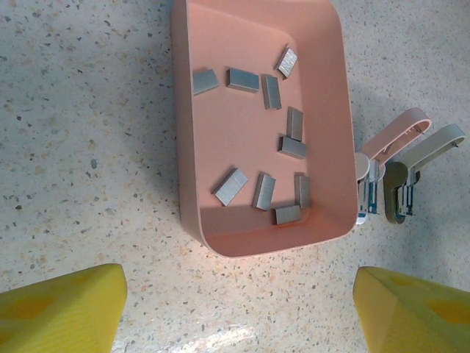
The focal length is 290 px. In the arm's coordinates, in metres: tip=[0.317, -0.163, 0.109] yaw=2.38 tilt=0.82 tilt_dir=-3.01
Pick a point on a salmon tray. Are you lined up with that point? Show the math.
Salmon tray: pixel (180, 110)
Going straight down, the gripper lands at: (151, 249)
Gap right in the picture ≈ 0.008 m
Gap up in the picture ≈ 0.084 m
Picture right, in the arm's axes = (cos(yaw), sin(yaw)) = (cos(2.38), sin(2.38)) = (-0.724, 0.690)
Picture up, in the arm's axes = (-sin(yaw), cos(yaw)) = (-0.690, -0.724)
Move = gap right × picture right + gap up × picture up = 0.008 × (-0.724, 0.690) + 0.084 × (-0.690, -0.724) = (-0.064, -0.055) m
Target = tip + move = (0.317, -0.163) + (-0.064, -0.055) = (0.253, -0.218) m
Length of the move = √((-0.064)² + (-0.055)²) = 0.084 m
Lined up (within 0.02 m)? 0.084 ≥ 0.02, so no
